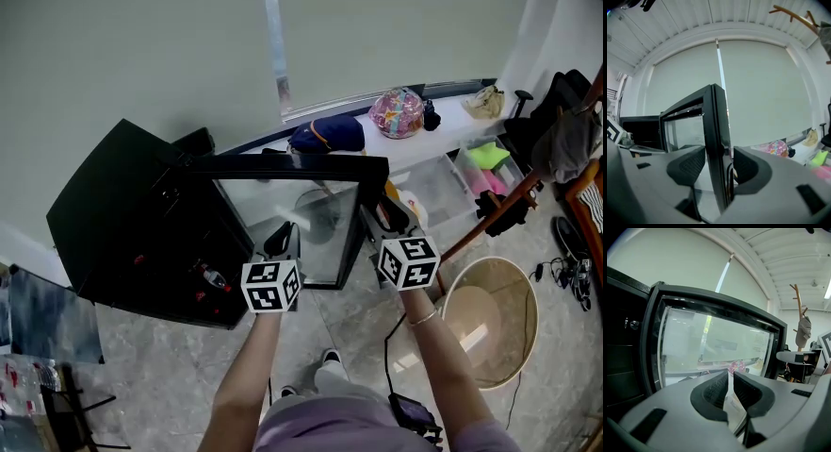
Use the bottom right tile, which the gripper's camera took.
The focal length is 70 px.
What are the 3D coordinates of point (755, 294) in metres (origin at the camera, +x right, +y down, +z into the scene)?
(0.821, -1.076, 1.211)

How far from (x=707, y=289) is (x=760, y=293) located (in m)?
1.543

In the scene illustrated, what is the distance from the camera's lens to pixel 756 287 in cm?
122.2

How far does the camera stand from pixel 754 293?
47.15 inches

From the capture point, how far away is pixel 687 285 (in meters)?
0.568

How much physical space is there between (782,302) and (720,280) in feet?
9.407

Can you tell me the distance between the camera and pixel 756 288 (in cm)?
122.5

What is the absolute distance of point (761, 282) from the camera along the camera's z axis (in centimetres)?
118.6

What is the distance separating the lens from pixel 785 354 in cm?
11.1

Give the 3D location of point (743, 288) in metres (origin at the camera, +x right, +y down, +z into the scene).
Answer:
(0.417, -0.959, 0.979)

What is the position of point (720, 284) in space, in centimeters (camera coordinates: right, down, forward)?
(-1.1, -75.5, 74.9)

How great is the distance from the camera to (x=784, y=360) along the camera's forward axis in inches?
4.45

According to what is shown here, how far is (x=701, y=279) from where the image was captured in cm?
62.3

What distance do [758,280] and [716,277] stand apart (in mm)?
1301

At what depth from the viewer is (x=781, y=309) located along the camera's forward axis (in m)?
2.048

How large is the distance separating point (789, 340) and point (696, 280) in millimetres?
3325

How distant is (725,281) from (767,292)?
1.612 m
